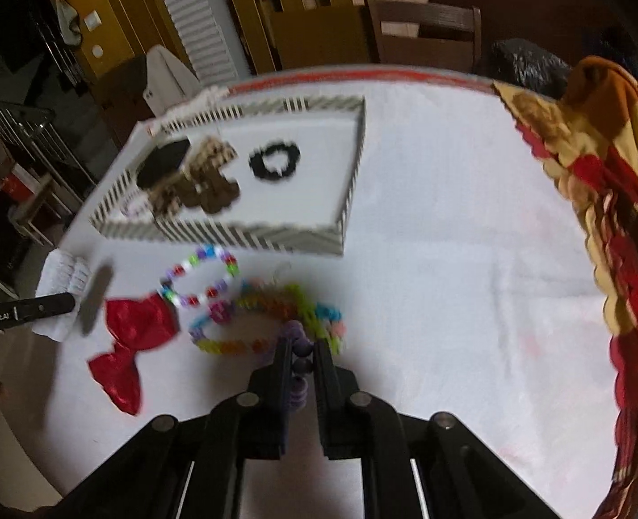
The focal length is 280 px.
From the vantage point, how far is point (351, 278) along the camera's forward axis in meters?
0.21

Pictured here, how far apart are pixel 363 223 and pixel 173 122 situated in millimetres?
375

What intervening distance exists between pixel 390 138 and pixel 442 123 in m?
0.09

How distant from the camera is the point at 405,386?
0.16 m

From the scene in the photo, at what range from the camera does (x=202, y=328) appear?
0.20 m

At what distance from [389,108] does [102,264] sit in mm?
451

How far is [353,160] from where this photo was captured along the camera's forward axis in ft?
0.94

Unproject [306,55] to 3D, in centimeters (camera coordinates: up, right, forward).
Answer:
(74.5, -2.8, 79.5)

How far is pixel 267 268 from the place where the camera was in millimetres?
224

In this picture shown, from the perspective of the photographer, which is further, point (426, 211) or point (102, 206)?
point (102, 206)

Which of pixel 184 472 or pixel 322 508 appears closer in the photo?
pixel 184 472

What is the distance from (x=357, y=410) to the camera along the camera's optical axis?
0.07m

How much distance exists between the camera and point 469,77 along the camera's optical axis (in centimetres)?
43.0

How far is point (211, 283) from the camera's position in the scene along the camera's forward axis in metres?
0.22

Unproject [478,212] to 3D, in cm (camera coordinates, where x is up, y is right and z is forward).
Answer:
(4.7, 15.4, 23.0)

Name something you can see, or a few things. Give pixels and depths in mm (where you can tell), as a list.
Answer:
- red satin bow [132, 341]: 186 mm
- neon link bracelet [266, 328]
- multicoloured bead bracelet [199, 283]
- tablecloth [444, 305]: 187 mm
- purple bead bracelet [299, 358]
- black scrunchie [274, 159]: 307 mm

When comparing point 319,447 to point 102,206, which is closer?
point 319,447

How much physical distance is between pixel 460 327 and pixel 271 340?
13.8 cm
